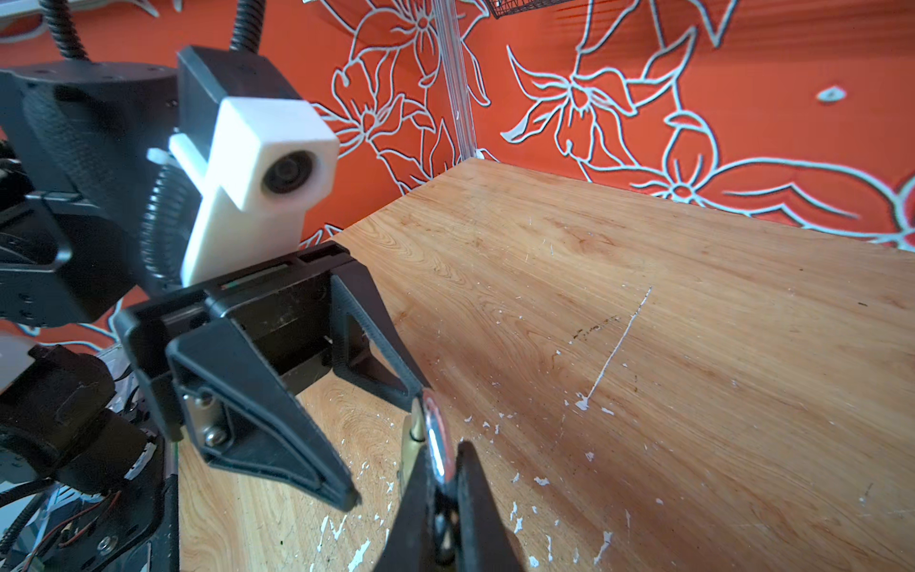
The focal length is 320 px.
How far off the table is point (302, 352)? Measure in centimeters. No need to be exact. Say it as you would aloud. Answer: Eighteen centimetres.
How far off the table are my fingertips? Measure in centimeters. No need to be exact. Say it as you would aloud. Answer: Twenty centimetres.
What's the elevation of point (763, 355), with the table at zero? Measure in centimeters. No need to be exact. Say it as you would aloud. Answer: Zero centimetres.
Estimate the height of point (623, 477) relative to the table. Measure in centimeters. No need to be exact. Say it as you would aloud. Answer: Zero centimetres.
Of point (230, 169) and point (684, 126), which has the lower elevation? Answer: Point (684, 126).
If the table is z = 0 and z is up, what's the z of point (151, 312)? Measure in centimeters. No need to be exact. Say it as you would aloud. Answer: Twenty-three centimetres.
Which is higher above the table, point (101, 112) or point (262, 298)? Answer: Point (101, 112).
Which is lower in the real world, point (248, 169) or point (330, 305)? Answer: Point (330, 305).
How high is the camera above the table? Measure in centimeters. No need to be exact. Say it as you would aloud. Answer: Twenty-nine centimetres.
